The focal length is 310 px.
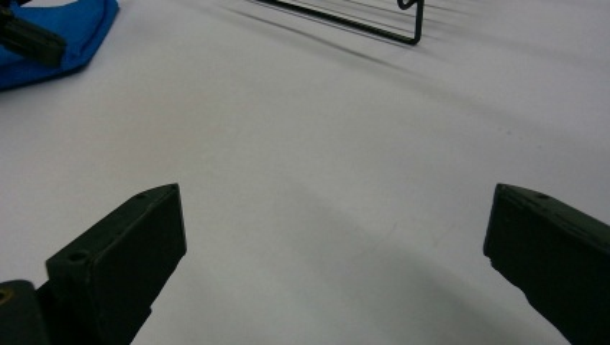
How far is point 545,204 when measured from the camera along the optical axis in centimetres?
7.4

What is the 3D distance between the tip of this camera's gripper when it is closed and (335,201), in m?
0.05

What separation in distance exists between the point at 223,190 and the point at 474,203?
0.422 ft

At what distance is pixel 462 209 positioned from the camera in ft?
0.47

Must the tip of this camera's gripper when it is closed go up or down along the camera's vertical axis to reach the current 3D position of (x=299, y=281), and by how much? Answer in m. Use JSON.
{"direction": "down", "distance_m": 0.042}

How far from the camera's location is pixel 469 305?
119 mm

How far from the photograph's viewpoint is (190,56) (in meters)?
0.27

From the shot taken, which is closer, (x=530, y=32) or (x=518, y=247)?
(x=518, y=247)

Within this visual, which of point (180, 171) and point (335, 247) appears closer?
point (335, 247)

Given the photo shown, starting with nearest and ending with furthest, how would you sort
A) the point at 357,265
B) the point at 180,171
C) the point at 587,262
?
the point at 587,262 → the point at 357,265 → the point at 180,171

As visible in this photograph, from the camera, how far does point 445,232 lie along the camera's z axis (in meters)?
0.14

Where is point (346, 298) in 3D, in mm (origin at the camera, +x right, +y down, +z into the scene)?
(17, 53, 130)

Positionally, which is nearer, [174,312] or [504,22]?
[174,312]

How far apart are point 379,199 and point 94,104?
24.9 centimetres

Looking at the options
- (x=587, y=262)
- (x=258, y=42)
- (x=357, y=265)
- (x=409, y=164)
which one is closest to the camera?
(x=587, y=262)

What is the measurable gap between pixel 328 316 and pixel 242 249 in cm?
5.3

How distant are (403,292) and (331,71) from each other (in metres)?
0.15

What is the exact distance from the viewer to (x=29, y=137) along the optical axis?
252 millimetres

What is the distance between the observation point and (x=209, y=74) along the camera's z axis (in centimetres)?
25.1

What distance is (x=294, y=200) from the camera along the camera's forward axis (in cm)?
16.4

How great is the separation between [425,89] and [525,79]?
0.06 metres

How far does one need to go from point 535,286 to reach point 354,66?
177mm

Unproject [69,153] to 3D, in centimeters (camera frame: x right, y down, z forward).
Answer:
(-17.3, -1.4, 22.8)

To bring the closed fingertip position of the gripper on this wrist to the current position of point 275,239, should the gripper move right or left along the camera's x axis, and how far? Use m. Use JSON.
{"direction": "left", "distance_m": 0.023}

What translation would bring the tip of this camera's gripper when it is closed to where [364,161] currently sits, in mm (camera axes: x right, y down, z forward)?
(24, -12, 57)

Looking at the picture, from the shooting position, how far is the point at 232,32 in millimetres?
285

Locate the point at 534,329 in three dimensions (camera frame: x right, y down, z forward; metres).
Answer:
(0.082, 0.056, 0.110)
